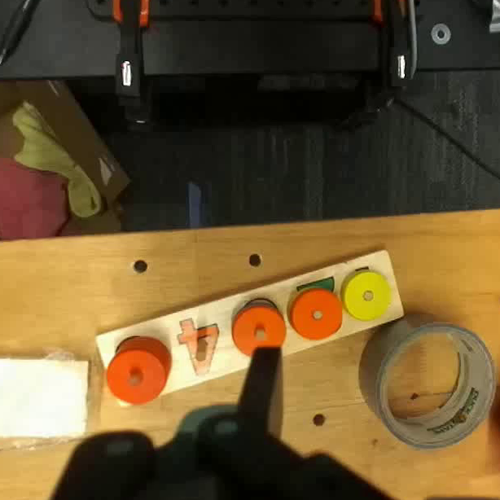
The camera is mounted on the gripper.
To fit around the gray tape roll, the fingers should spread 9.8 cm.
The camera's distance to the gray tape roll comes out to 44.2 cm.
